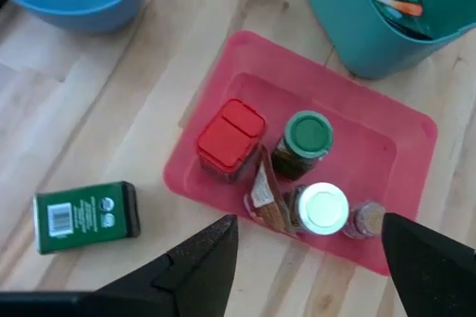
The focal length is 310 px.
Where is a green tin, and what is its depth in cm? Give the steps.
Position in the image: (84, 217)
Edge pixels: (81, 188), (89, 244)
Span in pixels = √((89 − 81)² + (244 − 188)²) = 57 px
Real span ≈ 5.5 cm
Distance = focal length × real span ÷ span in pixels = 310 × 5.5 ÷ 57 = 29.9 cm
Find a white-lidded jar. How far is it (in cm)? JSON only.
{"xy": [323, 208], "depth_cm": 25.9}
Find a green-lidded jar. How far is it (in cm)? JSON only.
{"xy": [308, 134], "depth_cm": 26.8}
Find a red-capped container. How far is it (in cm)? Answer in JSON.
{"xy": [230, 139], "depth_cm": 28.0}
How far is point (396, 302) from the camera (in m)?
0.370
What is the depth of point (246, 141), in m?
0.283
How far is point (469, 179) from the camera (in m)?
0.421
